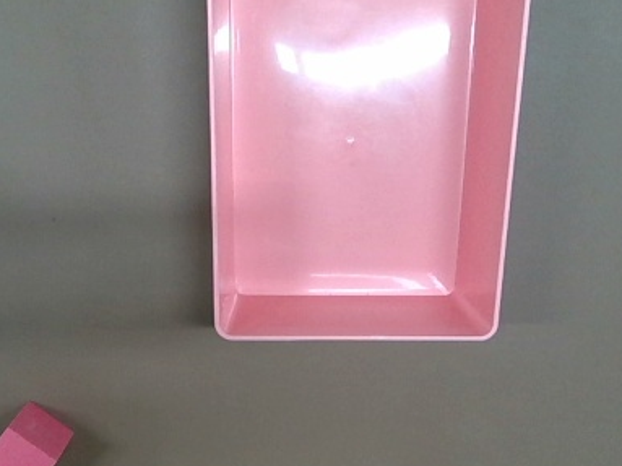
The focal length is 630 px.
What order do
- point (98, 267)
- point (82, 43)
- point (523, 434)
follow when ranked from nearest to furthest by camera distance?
1. point (82, 43)
2. point (98, 267)
3. point (523, 434)

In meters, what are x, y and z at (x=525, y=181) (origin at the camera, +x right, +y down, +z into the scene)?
(0.202, -0.048, 0.620)

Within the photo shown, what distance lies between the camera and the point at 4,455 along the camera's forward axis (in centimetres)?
59.1

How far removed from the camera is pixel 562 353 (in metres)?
0.66

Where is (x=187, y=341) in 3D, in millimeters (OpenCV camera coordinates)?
(-128, 113, 637)

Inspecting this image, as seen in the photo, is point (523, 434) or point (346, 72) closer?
point (346, 72)

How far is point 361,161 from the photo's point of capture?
60.8 cm

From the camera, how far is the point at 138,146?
0.59 m

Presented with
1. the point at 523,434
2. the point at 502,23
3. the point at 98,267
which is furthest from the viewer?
the point at 523,434

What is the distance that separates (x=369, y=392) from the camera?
0.66 m

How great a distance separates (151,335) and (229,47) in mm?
292

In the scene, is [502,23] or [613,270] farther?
[613,270]

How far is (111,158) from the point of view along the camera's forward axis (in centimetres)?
59.6

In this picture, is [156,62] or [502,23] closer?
[502,23]

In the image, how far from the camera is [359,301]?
0.62 meters

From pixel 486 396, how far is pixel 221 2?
1.530ft

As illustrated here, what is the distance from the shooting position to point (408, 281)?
0.63 m

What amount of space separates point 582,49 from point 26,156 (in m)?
0.52

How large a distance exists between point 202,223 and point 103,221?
0.10 metres

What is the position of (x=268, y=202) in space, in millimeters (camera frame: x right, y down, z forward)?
(-42, -29, 613)

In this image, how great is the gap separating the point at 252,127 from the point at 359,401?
0.30m

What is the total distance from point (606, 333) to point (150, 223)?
1.556 feet

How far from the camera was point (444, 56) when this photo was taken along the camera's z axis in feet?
1.94
